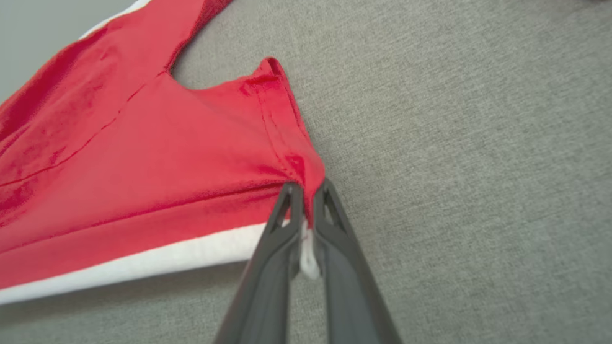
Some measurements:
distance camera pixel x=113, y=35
11.4 in
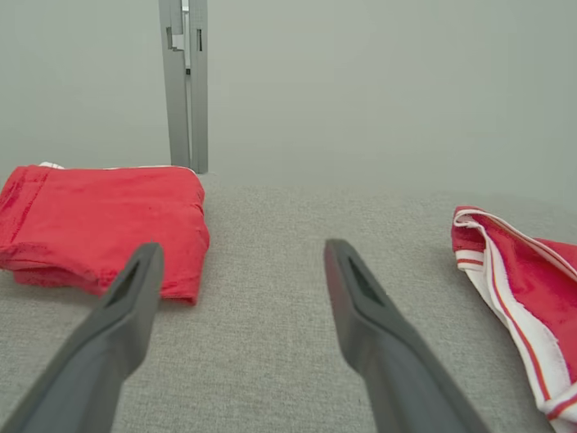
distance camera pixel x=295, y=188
18.1 in
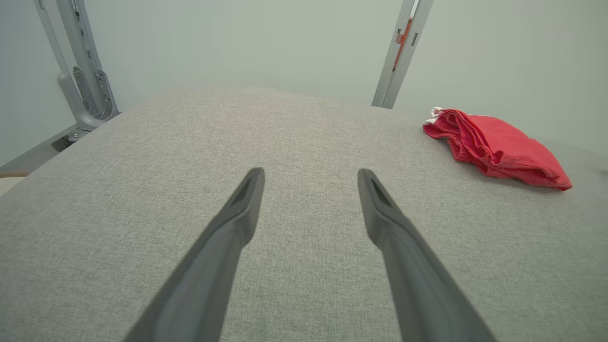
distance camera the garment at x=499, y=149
10.9 in
